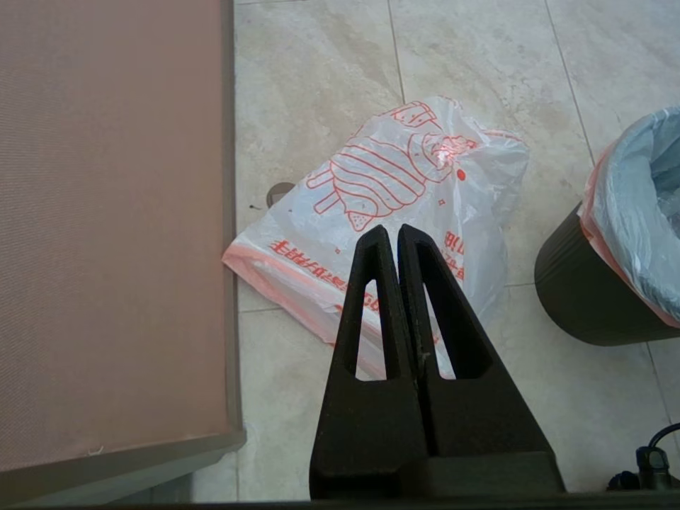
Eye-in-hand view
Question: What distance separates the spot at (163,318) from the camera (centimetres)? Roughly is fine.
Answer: 50 cm.

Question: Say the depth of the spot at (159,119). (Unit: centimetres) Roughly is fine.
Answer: 56 cm.

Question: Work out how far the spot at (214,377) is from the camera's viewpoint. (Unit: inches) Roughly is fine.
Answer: 24 in.

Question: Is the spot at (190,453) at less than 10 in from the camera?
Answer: No.

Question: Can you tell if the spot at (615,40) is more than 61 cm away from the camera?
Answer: Yes.

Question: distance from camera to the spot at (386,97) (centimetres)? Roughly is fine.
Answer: 92 cm.

